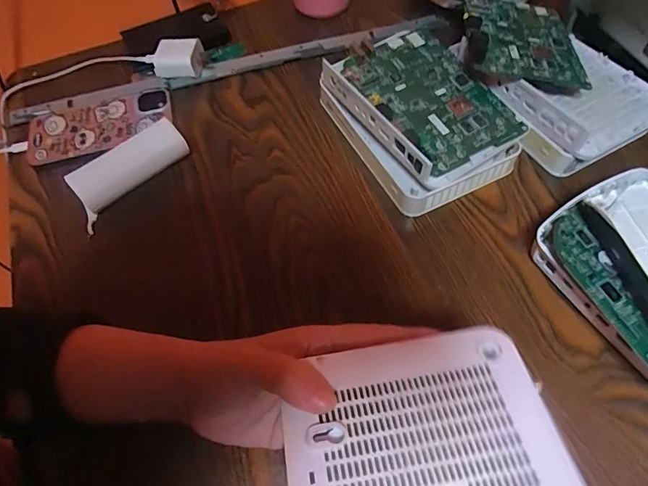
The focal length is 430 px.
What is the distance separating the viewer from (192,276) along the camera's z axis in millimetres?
351

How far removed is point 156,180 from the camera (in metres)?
0.382

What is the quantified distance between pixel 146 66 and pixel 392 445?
0.423 meters

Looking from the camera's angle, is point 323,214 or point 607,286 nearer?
point 607,286

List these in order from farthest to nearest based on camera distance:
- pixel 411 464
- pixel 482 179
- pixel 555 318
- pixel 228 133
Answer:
1. pixel 228 133
2. pixel 482 179
3. pixel 555 318
4. pixel 411 464

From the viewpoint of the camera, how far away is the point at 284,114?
1.362ft

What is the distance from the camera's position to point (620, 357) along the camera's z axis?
300 millimetres

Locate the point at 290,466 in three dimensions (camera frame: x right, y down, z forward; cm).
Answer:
(-1.4, 9.5, 18.1)

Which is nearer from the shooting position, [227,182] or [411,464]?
[411,464]

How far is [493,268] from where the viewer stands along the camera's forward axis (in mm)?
336

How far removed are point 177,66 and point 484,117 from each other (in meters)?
0.297

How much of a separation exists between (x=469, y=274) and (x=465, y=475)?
0.181 metres

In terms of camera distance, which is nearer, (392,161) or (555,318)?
(555,318)

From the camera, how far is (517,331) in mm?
313

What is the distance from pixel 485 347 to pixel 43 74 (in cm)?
49.7

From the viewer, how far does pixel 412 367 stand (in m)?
0.208

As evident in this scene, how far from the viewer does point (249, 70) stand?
441 mm

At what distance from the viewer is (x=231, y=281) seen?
13.63 inches

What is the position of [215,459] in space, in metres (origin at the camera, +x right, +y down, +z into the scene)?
(-0.071, 0.140, 0.277)

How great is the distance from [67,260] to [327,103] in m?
0.270

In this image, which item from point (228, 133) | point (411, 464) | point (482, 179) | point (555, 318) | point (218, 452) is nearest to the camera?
point (411, 464)

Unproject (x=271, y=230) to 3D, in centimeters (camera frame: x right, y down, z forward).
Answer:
(-4.5, -1.1, 36.6)

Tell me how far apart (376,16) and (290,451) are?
51.1 cm
